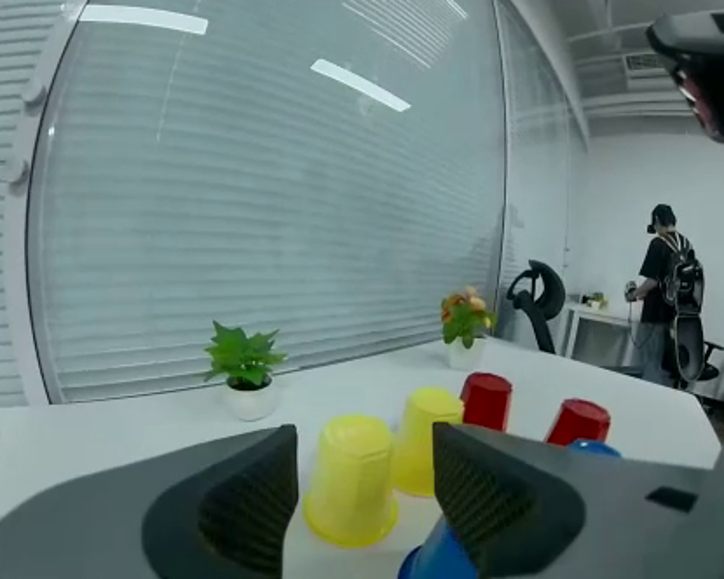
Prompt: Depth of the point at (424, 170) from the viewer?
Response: 57.0 centimetres.

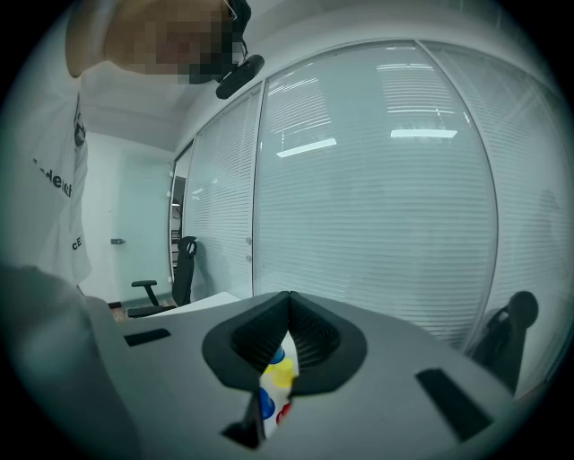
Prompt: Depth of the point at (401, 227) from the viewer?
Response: 38.1 centimetres.

